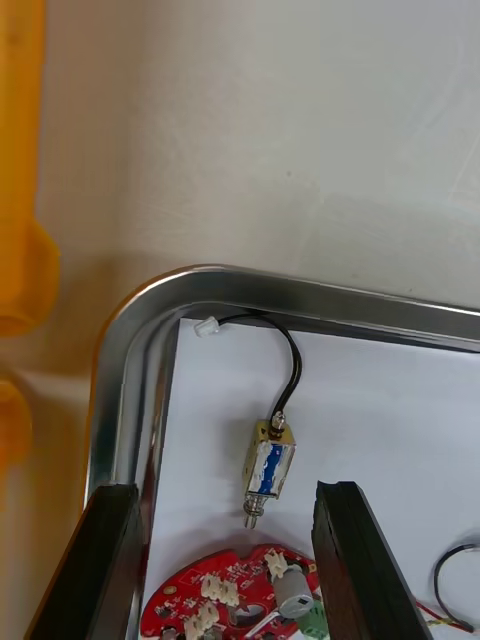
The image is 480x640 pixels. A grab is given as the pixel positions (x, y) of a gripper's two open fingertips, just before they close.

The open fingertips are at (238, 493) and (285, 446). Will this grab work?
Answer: No

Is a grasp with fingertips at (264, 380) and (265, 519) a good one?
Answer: No

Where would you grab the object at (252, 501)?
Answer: [[218, 464], [300, 476]]

